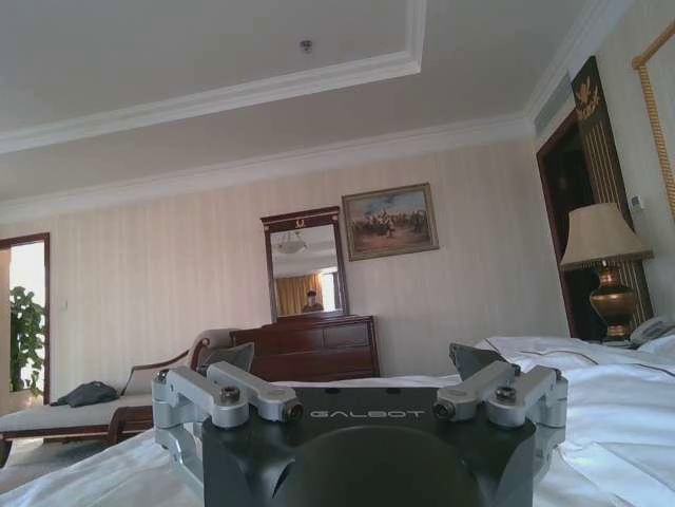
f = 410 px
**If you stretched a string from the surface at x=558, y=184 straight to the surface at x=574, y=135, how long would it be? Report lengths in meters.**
0.49

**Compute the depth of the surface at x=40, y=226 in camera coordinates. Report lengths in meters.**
4.23

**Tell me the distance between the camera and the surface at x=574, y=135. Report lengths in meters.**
2.94

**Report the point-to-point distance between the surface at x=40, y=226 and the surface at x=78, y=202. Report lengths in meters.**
0.48

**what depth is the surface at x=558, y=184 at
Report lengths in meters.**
3.32

